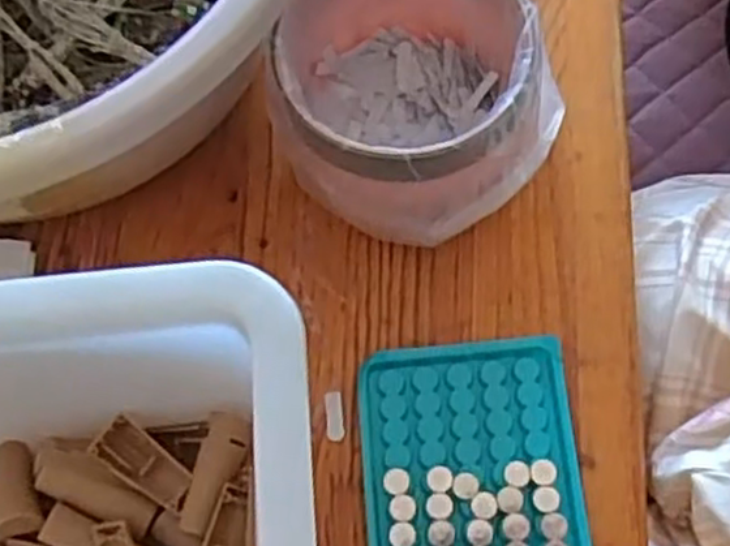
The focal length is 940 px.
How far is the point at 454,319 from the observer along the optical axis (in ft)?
1.47

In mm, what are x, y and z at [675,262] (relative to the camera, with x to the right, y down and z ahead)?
(158, -5, 470)

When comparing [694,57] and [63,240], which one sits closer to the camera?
[63,240]

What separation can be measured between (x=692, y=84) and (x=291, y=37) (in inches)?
11.05

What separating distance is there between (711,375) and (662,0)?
29.0cm

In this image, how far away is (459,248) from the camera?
46.0 centimetres

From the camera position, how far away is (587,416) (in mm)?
428

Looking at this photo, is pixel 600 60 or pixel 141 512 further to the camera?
pixel 600 60

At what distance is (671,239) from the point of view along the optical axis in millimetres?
479

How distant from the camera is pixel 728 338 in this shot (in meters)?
0.45

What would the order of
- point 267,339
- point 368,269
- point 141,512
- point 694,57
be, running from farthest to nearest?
point 694,57 → point 368,269 → point 141,512 → point 267,339

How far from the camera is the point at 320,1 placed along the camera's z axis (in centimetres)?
45.0

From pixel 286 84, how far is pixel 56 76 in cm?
9.8

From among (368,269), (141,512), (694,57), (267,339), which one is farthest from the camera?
(694,57)

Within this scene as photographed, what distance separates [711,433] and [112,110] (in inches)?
12.11

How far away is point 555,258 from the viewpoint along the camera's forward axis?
45.6cm

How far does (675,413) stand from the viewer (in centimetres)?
45.5

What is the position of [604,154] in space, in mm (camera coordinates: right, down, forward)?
(123, -61, 476)

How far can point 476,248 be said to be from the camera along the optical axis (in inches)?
18.08

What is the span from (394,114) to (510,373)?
5.71 inches

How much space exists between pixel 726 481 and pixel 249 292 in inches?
9.38

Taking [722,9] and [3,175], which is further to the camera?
[722,9]

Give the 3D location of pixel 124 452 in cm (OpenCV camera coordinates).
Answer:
(-10.2, 7.6, 40.3)
